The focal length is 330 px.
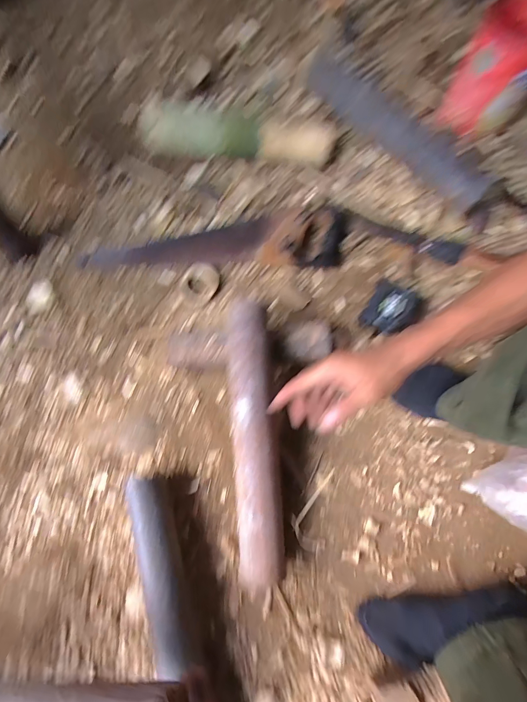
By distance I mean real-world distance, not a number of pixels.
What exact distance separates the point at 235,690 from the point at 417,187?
3.067 feet

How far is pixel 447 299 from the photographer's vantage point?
2.139ft

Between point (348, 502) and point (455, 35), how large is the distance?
955 millimetres

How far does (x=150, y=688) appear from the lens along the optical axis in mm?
268

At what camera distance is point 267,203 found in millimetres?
715

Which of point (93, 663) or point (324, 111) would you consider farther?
point (324, 111)

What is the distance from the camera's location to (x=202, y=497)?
0.508 m

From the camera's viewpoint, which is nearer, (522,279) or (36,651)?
(522,279)

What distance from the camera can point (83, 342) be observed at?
58.6 centimetres

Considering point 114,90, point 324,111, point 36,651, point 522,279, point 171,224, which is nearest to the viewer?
point 522,279

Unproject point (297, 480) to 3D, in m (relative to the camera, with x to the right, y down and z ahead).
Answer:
(0.054, 0.226, 0.533)

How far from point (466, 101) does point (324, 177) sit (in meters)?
0.271

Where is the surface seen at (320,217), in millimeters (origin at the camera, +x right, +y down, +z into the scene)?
(99, -237, 672)

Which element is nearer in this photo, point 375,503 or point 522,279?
point 522,279

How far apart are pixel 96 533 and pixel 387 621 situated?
0.475m

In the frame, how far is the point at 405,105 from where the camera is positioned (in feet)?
2.458

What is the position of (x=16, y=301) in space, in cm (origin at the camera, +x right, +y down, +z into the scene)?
(-47.3, -8.7, 59.3)

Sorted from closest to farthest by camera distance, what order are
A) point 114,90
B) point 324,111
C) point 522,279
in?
1. point 522,279
2. point 324,111
3. point 114,90

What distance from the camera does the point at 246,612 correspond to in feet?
1.500

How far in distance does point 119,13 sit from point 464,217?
875 millimetres

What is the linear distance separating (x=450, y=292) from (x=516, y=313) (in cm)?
31.0

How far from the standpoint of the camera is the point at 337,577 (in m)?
0.490

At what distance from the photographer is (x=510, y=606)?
1.412 ft
